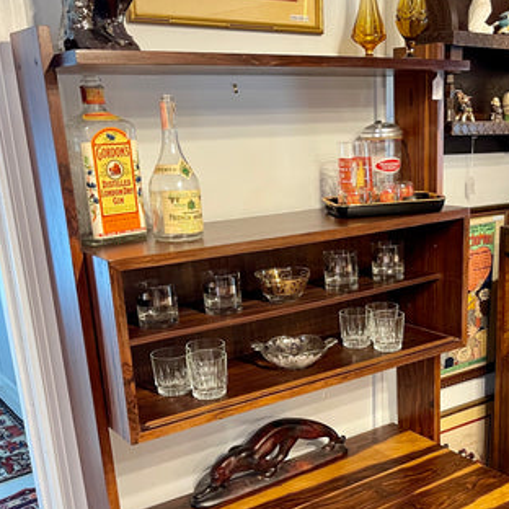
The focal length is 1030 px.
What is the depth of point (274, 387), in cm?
186.0
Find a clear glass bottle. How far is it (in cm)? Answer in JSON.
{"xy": [105, 172], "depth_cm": 167.8}
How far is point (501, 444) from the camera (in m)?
2.585
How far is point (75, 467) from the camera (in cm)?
189.2
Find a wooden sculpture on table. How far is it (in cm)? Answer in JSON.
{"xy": [266, 460], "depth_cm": 203.7}
